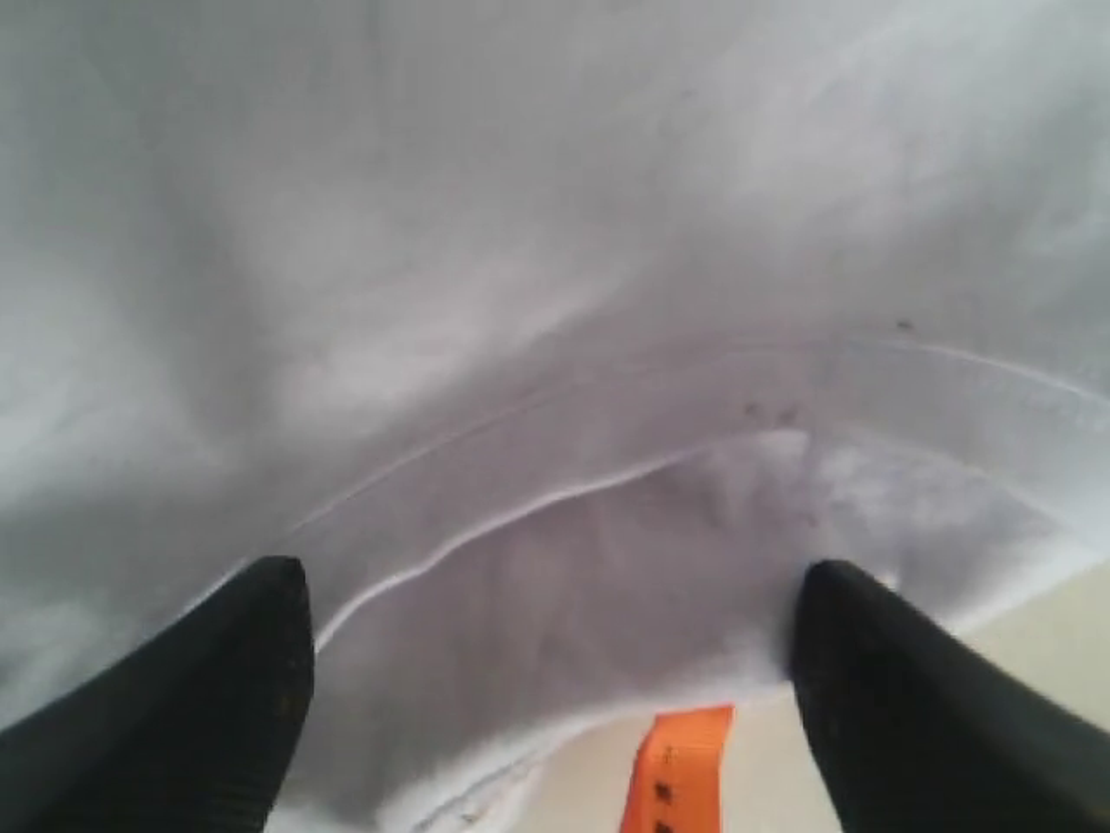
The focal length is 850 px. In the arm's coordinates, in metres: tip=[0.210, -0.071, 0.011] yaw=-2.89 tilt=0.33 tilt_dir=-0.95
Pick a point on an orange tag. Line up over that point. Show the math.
Orange tag: pixel (679, 764)
Where the gripper would land: (559, 580)
Offset right in the picture ≈ 0.020 m
Offset up in the picture ≈ -0.028 m
Picture right, in the arm's axes = (cos(yaw), sin(yaw)) = (cos(-2.89), sin(-2.89)) = (-0.969, -0.249)
Picture up, in the arm's axes = (-sin(yaw), cos(yaw)) = (0.249, -0.969)
Move = offset right × picture right + offset up × picture up = 0.020 × (-0.969, -0.249) + (-0.028) × (0.249, -0.969) = (-0.026, 0.022) m
Goal = tip + move = (0.210, -0.071) + (-0.026, 0.022) = (0.184, -0.049) m
Distance to move = √((-0.026)² + 0.022²) = 0.034 m
Lined up to begin with (within 0.02 m)? 0.034 ≥ 0.02, so no
